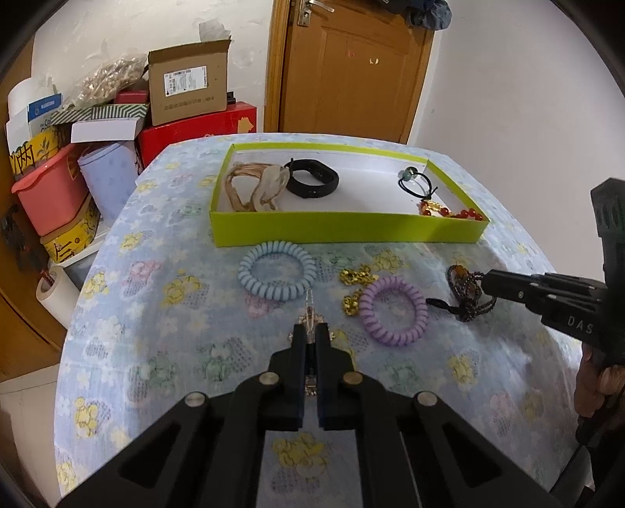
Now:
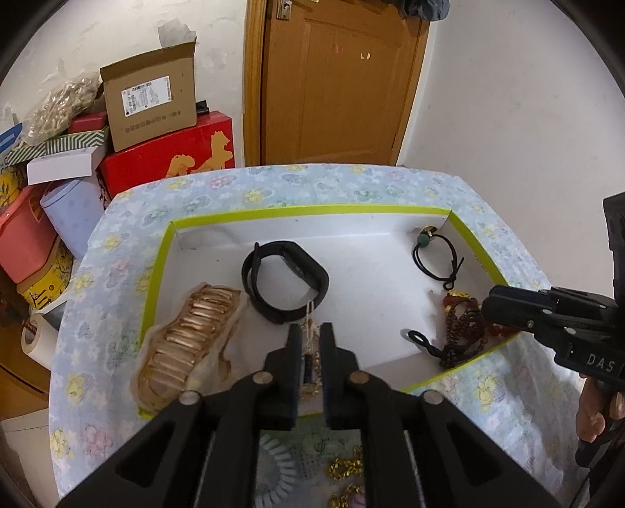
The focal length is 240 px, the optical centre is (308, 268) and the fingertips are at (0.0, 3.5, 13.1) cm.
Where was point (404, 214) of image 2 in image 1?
[392, 158]
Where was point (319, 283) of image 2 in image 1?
[332, 178]
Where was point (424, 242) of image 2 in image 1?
[407, 177]
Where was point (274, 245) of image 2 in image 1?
[302, 162]
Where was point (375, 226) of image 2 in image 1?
[371, 165]
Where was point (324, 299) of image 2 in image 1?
[335, 192]
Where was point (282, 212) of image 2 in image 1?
[305, 146]
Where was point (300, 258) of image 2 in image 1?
[319, 167]
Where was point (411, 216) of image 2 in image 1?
[397, 160]
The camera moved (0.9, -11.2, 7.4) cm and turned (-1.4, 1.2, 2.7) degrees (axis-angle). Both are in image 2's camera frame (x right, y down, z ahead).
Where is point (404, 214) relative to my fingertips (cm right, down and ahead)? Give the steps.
Same point in image 1: (392, 158)
Lens distortion: too large to triangulate
Depth by eye: about 21.9 cm
Right of the camera: about 9.4 cm
Down from the camera: about -5.3 cm
From the fingertips = (right, down, depth) - fingertips = (9.4, -5.3, 21.9) - (0.0, 3.5, 13.1) = (9.4, -8.8, 8.8) cm
Between the fingers? no
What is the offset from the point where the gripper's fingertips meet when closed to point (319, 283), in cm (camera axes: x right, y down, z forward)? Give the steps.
Same point in image 1: (332, 178)
Lens distortion: small
Without the rotation = (332, 178) rotated by (1.4, -1.2, -2.7) degrees = (323, 170)
Shift in y = 170 - 283 = -113 px
Pixels from centre = 170 - 268 = -98 px
Depth = (focal length * move down - pixels from centre * move ahead) / shift = (240 * (-11.2) - (-98) * 7.4) / (-113) = (-2688 - (-725.2)) / (-113) = -1962.8 / (-113) = 17.4 cm
Right of the camera = (x - centre x) * depth / focal length = (319 - 308) * 17.4 / 240 = 0.8 cm
Down from the camera = (y - centre y) * depth / focal length = (283 - 268) * 17.4 / 240 = 1.1 cm
From the fingertips = (right, down, depth) - fingertips = (0.8, 1.1, 17.4) - (0.0, 3.5, 13.1) = (0.8, -2.4, 4.3) cm
Between the fingers? no
